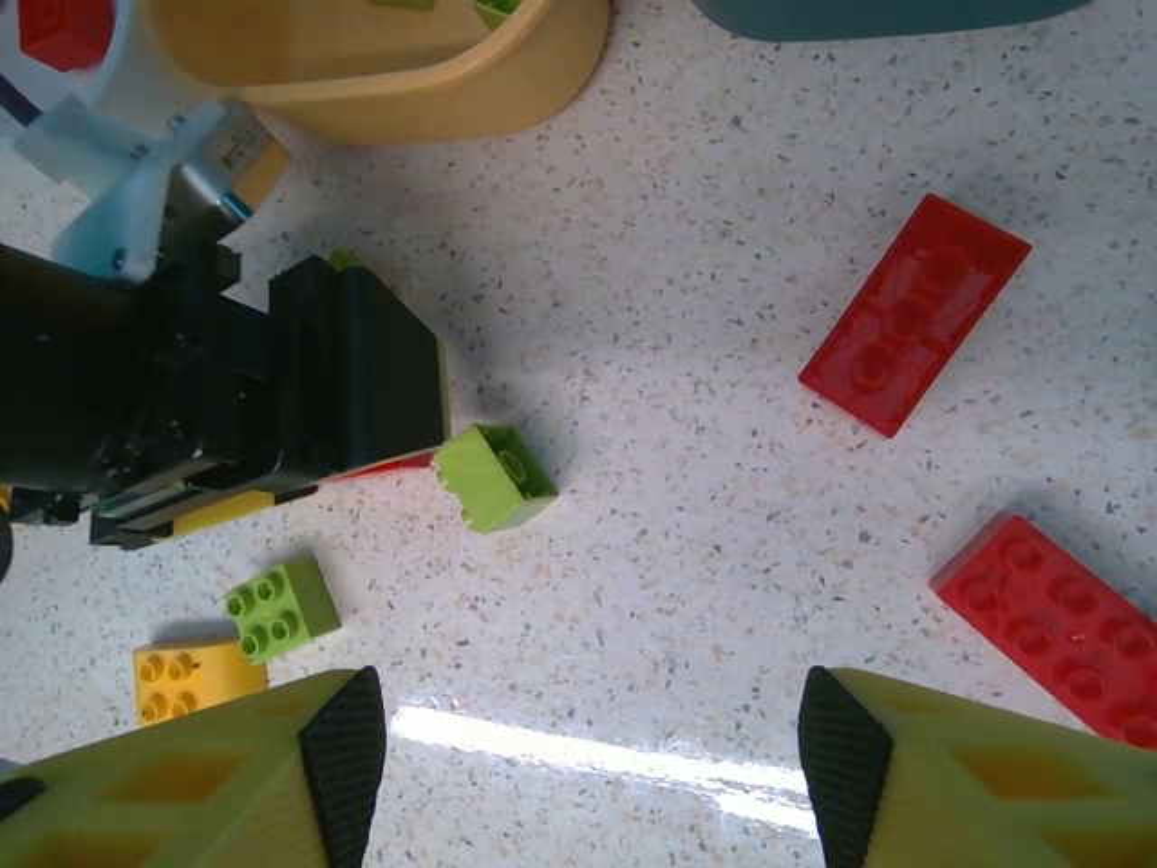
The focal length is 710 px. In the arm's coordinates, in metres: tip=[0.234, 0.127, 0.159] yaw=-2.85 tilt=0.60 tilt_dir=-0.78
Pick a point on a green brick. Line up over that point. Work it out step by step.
Green brick: pixel (282, 606)
Going straight down, the gripper lands at: (732, 570)
Error right in the picture ≈ -0.168 m
Error up in the picture ≈ -0.016 m
Picture right, in the arm's axes = (cos(yaw), sin(yaw)) = (cos(-2.85), sin(-2.85)) = (-0.958, -0.287)
Picture up, in the arm's axes = (-sin(yaw), cos(yaw)) = (0.287, -0.958)
Move = error right × picture right + error up × picture up = -0.168 × (-0.958, -0.287) + (-0.016) × (0.287, -0.958) = (0.156, 0.064) m
Goal = tip + move = (0.234, 0.127) + (0.156, 0.064) = (0.390, 0.191) m
Distance to move = √(0.156² + 0.064²) = 0.169 m
Already lined up (within 0.02 m)? 0.169 ≥ 0.02, so no
